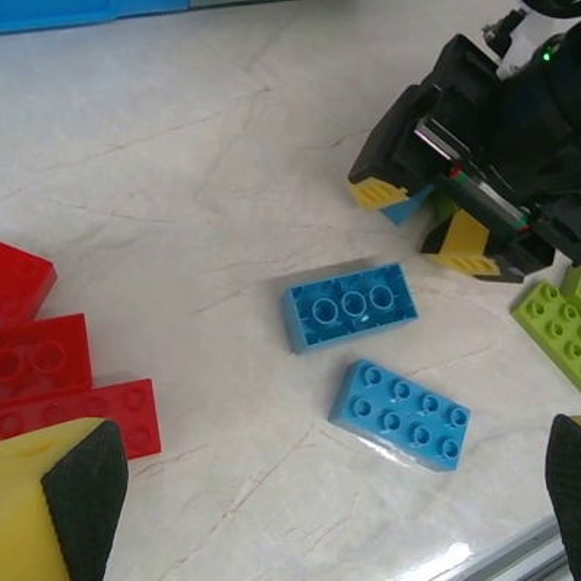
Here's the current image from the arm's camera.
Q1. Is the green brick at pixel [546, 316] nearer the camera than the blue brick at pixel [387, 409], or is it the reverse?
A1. the blue brick

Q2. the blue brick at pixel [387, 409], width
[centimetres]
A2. 3.3 cm

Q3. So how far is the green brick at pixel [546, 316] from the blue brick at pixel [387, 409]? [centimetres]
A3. 12.3 cm

